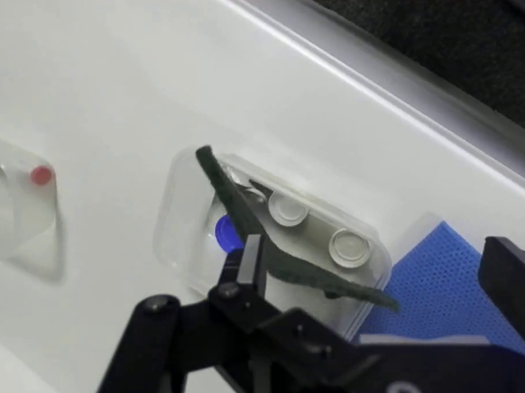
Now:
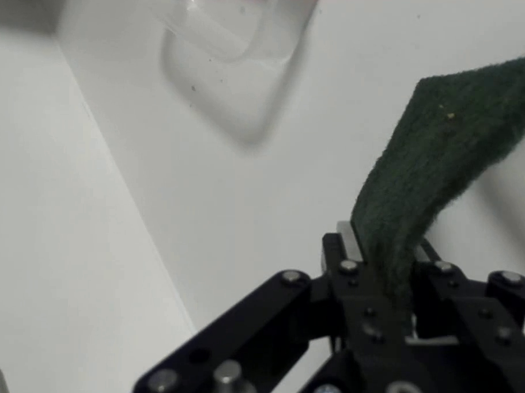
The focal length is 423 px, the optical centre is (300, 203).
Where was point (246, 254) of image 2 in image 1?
[85, 354]
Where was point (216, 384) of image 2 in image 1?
on the gripper
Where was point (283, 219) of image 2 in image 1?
[98, 326]
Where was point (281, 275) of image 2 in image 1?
on the gripper
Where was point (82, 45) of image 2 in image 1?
out of view
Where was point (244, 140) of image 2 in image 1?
[49, 279]
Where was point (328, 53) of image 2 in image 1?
[78, 219]
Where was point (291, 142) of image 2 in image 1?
[81, 276]
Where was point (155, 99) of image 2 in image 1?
out of view
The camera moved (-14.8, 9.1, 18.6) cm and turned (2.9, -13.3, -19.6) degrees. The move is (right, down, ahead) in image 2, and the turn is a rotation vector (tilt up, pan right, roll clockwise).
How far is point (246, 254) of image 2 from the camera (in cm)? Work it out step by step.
Same point in image 1: (85, 354)
Lens distortion: small
Corrected for the turn = (85, 354) rotated by (-2.9, 13.3, 19.6) degrees = (156, 303)
Disparity in x = 156 - 246 = -90 px
Pixels from centre = 156 - 300 = -144 px
Depth = (focal length × move right - pixels from centre × move ahead) / disparity = (423 × (-14.8) - (-144) × 18.6) / (-90) = (-6260.4 - (-2678.4)) / (-90) = -3582 / (-90) = 39.8 cm
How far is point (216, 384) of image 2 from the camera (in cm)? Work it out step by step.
Same point in image 1: it moves with the camera, so can't triangulate
Depth by eye ≈ 8.4 cm
